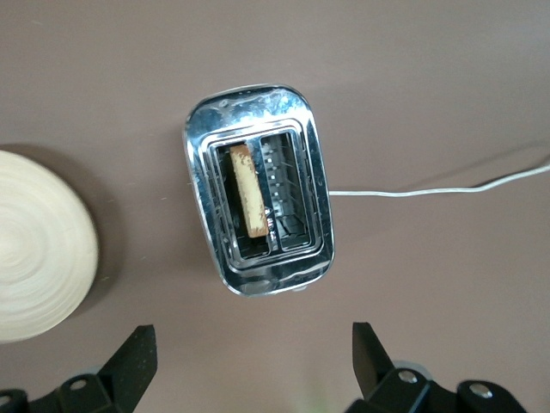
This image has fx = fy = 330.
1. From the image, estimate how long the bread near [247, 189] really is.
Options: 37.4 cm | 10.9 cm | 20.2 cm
10.9 cm
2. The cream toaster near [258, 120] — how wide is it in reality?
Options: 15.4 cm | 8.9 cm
15.4 cm
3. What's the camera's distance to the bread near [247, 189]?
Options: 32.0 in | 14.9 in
14.9 in
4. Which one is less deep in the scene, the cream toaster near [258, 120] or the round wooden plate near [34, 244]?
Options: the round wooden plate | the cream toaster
the cream toaster
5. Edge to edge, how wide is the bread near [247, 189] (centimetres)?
2.5 cm.
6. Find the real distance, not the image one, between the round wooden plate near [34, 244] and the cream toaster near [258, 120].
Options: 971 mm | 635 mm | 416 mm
416 mm
